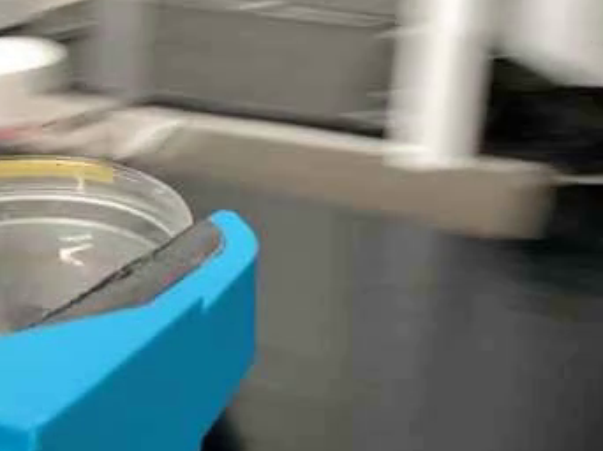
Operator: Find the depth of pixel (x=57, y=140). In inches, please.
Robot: ~14.5 in
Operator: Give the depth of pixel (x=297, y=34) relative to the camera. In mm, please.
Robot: ~601 mm
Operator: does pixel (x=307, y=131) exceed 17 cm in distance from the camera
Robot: Yes
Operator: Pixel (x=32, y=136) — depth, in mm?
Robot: ~360 mm
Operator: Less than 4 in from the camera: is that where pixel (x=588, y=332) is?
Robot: No
